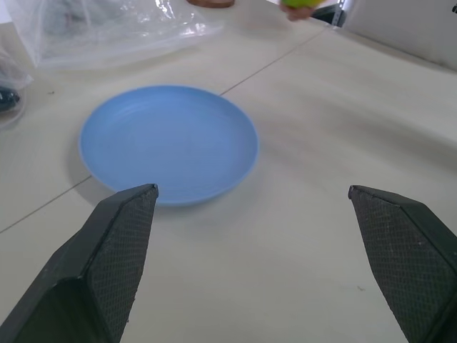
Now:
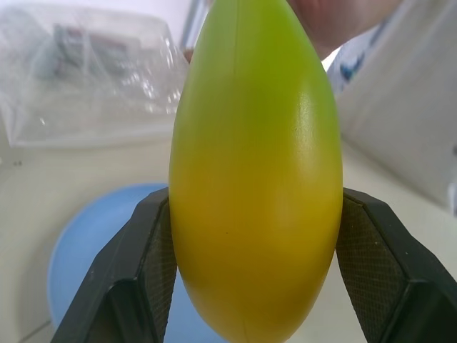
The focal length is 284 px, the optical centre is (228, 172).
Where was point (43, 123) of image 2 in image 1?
[62, 61]
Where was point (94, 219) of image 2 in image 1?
[110, 115]
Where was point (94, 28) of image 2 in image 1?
out of view
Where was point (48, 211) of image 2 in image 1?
[78, 117]
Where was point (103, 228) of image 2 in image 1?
[119, 120]
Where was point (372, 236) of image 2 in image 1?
on the gripper
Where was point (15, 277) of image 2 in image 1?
[63, 155]
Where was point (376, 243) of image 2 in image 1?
on the gripper
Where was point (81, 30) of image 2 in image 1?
out of view
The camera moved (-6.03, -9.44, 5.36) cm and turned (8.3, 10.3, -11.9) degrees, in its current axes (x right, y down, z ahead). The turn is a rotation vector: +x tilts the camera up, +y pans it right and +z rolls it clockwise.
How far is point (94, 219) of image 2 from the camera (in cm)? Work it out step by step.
Same point in image 1: (110, 115)
Lens distortion: small
Corrected for the turn = (110, 115) rotated by (-8.3, -10.3, 11.9) degrees = (61, 123)
Shift in y = 123 − 219 = -96 px
Pixels from centre = 123 − 172 = -49 px
Depth = (focal length × move down − pixels from centre × move ahead) / shift = (284 × (-9.44) − (-49) × 5.36) / (-96) = (-2680.96 − (-262.64)) / (-96) = -2418.32 / (-96) = 25.2 cm
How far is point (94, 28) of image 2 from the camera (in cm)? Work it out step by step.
Same point in image 1: out of view, so can't triangulate
Estimated depth ≈ 43.4 cm
